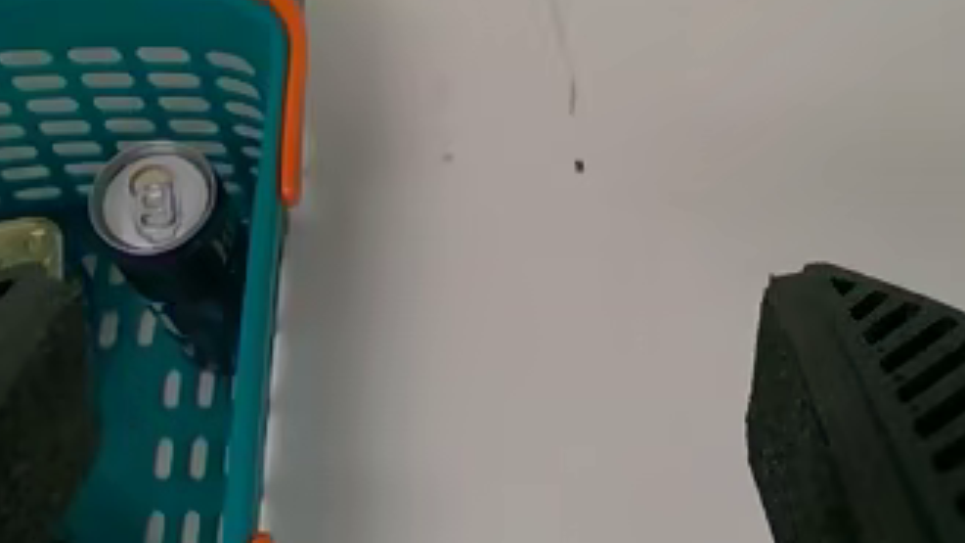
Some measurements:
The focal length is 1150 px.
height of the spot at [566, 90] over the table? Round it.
0 cm
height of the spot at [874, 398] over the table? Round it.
35 cm
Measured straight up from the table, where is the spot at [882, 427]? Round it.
35 cm
